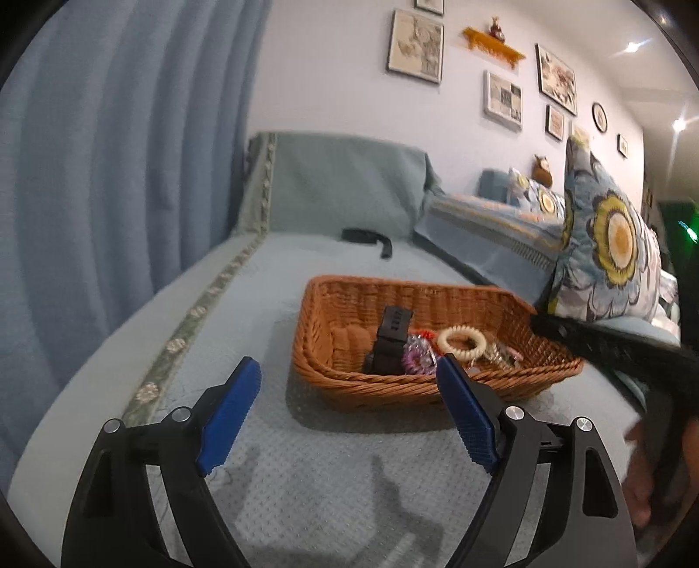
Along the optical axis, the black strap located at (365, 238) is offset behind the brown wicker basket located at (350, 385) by 82.5 cm.
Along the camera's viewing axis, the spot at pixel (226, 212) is 100.6 cm out.
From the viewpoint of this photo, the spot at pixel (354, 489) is 14.6 cm away.
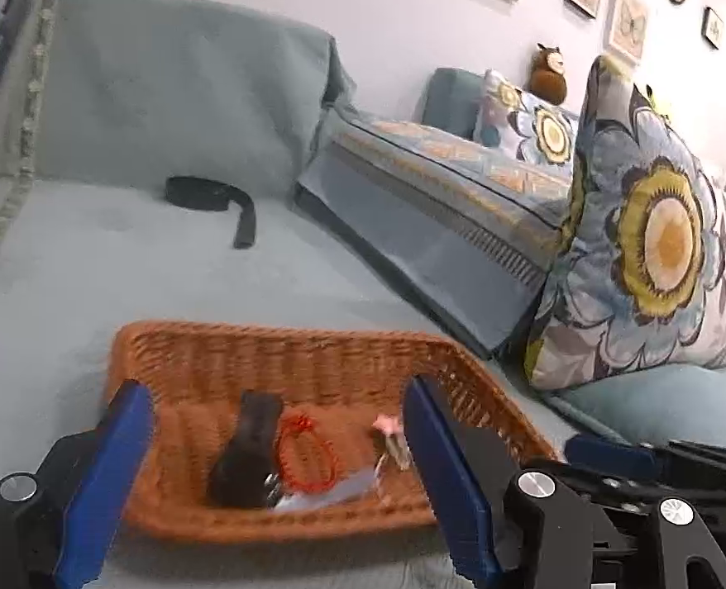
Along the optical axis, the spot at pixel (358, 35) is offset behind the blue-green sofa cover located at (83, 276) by 78.9 cm.
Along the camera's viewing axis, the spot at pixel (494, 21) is 150.8 cm out.
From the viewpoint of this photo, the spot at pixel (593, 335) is 53.3 cm away.
